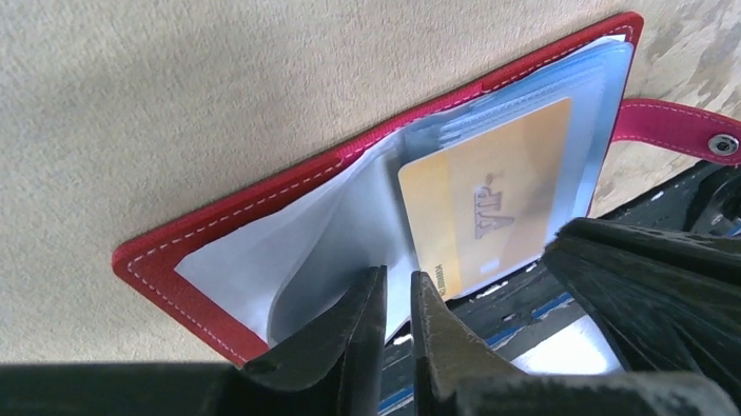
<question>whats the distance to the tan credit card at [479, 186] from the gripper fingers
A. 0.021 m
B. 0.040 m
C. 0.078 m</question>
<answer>B</answer>
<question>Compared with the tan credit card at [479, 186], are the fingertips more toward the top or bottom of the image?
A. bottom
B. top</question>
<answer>A</answer>
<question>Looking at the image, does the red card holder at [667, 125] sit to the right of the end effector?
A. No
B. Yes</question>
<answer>B</answer>
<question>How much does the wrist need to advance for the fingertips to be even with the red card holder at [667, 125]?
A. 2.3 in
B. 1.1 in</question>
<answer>A</answer>
